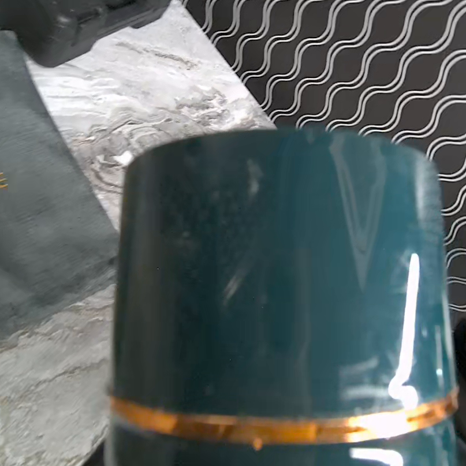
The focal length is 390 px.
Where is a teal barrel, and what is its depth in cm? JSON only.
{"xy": [280, 439], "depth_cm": 5.6}
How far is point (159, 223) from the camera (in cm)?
6.4
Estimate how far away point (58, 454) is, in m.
0.26
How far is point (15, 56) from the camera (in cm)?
37.4
